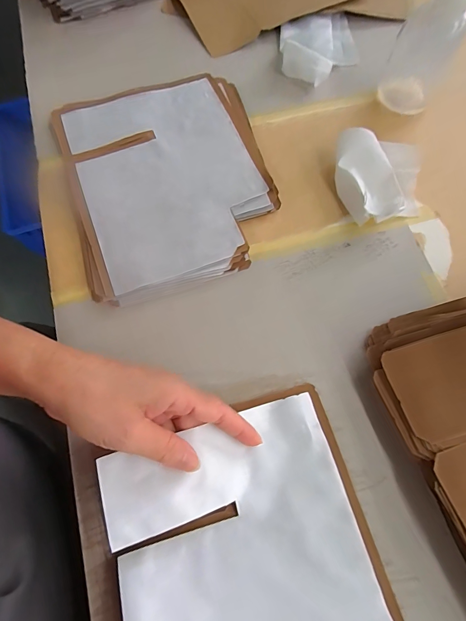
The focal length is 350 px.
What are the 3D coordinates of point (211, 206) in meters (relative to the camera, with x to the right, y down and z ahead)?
(-0.022, -0.106, 0.353)

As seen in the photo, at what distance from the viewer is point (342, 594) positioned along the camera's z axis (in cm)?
25.0

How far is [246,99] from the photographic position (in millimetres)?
411

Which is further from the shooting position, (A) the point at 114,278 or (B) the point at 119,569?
(A) the point at 114,278

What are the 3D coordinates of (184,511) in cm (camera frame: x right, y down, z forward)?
(-3.5, 14.5, 24.9)

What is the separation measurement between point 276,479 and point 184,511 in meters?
0.08

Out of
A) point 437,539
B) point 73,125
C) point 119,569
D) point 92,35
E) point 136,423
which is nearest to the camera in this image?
point 136,423

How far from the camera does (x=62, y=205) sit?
0.36 m

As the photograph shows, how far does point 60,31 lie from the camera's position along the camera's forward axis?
456mm

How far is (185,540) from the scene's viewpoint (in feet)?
0.85

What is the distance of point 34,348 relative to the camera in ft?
0.71

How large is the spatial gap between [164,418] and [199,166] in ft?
0.85

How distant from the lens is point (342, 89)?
16.64 inches

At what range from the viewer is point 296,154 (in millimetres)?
391

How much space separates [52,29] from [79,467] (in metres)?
0.54

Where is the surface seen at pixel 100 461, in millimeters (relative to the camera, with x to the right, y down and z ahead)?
(-92, 105, 240)

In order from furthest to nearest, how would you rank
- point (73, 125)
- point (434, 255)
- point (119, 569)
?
point (73, 125) > point (434, 255) > point (119, 569)

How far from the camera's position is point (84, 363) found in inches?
8.57

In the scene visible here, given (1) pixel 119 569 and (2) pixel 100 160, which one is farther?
(2) pixel 100 160

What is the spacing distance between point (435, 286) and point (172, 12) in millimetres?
502

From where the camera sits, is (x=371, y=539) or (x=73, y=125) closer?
(x=371, y=539)

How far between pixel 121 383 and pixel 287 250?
0.21 meters

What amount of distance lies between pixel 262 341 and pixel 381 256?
0.492 ft
